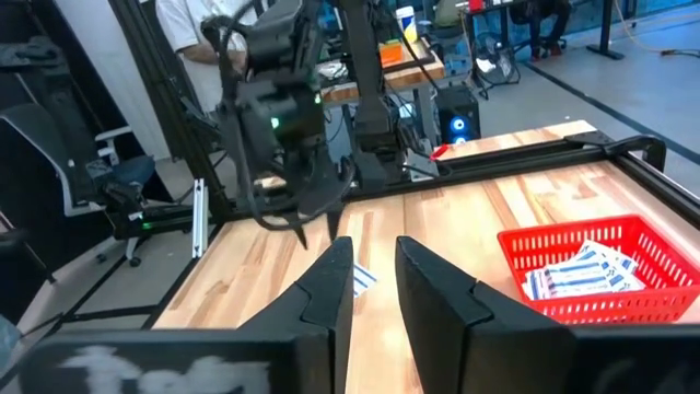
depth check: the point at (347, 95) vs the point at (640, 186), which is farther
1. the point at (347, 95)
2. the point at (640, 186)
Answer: 1.
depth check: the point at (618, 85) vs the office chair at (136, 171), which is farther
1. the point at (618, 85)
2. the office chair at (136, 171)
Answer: 1.
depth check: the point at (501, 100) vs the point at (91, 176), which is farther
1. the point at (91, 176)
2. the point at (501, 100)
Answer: 2.
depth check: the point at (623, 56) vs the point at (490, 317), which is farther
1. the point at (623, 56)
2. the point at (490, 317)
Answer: 1.
